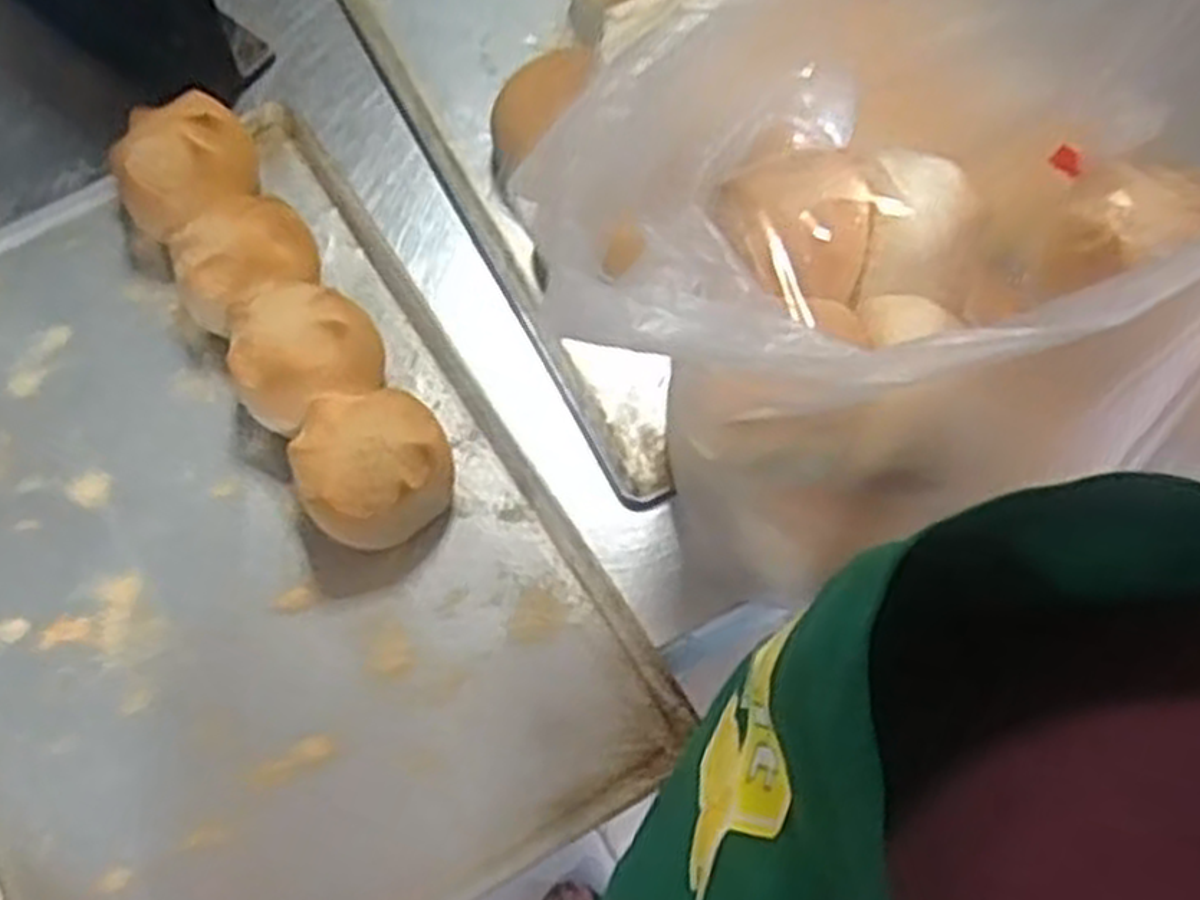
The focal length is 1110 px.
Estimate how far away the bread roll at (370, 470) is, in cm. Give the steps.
Edge pixels: (370, 389), (370, 556)
Physical size ≈ 8.4 cm
Size in pixels = 556 − 389 = 167 px
Distance from the camera = focal length × physical size / size in pixels = 1110 × 8.4 / 167 = 55.8 cm
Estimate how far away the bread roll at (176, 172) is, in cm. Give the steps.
Edge pixels: (119, 200), (246, 124)
Physical size ≈ 8.1 cm
Size in pixels = √((246 − 119)² + (200 − 124)²) = 148 px
Distance from the camera = focal length × physical size / size in pixels = 1110 × 8.1 / 148 = 60.8 cm
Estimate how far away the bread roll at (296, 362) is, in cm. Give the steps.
Edge pixels: (233, 389), (368, 313)
Physical size ≈ 8.0 cm
Size in pixels = √((368 − 233)² + (389 − 313)²) = 155 px
Distance from the camera = focal length × physical size / size in pixels = 1110 × 8.0 / 155 = 57.3 cm
